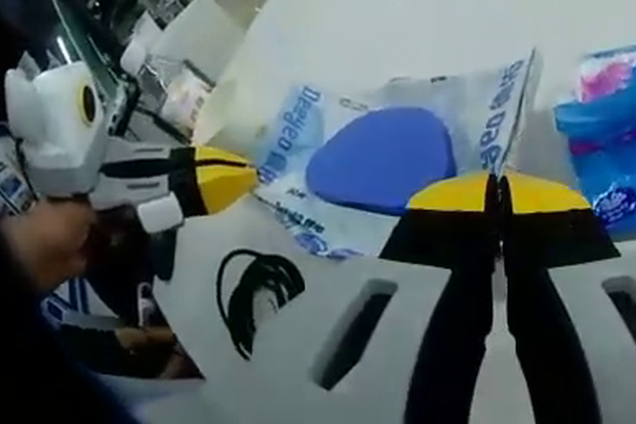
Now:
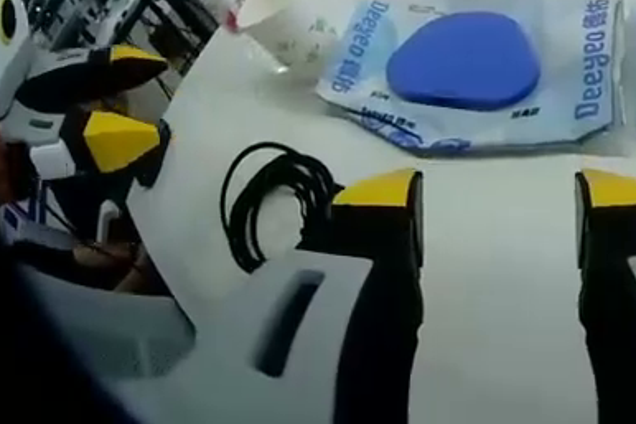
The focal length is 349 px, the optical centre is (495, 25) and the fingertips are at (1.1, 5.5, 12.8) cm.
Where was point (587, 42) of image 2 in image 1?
[485, 130]
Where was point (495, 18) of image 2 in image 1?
[411, 112]
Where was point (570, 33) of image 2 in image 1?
[478, 122]
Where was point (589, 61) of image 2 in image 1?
[483, 158]
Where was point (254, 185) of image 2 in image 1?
[243, 284]
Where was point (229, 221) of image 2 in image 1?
[228, 315]
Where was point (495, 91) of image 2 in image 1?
[401, 194]
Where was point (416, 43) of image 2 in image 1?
[340, 143]
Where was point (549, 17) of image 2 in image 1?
[465, 105]
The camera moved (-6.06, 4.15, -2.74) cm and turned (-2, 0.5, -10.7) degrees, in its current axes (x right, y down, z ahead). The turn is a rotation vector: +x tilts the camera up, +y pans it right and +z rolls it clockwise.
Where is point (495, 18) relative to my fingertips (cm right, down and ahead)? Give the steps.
In image 1: (411, 112)
Lens distortion: small
Without the rotation = (411, 112) rotated by (2, -0.5, 10.7) degrees = (395, 82)
Parallax in x = 395 − 495 = -100 px
Pixels from centre = 395 − 495 = -100 px
Depth = (focal length × move right − pixels from centre × move ahead) ÷ parallax = (349 × (-6.06) − (-100) × (-2.74)) ÷ (-100) = (-2114.94 − 274) ÷ (-100) = -2388.94 ÷ (-100) = 23.9 cm
Right of the camera = (x − centre x) × depth ÷ focal length = (495 − 495) × 23.9 ÷ 349 = 0.0 cm
Down from the camera = (y − centre y) × depth ÷ focal length = (18 − 25) × 23.9 ÷ 349 = -0.5 cm
From the fingertips = (right, down, depth) − fingertips = (0.0, -0.5, 23.9) − (1.1, 5.5, 12.8) = (-1.1, -6.0, 11.1) cm
Between the fingers? no
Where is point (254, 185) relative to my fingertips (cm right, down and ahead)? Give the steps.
In image 1: (243, 284)
Lens distortion: too large to triangulate
Depth by eye ≈ 20.0 cm
Right of the camera ≈ -18.6 cm
Down from the camera ≈ 12.4 cm
From the fingertips = (right, down, depth) − fingertips = (-18.6, 12.4, 20.0) − (1.1, 5.5, 12.8) = (-19.7, 6.9, 7.2) cm
Between the fingers? no
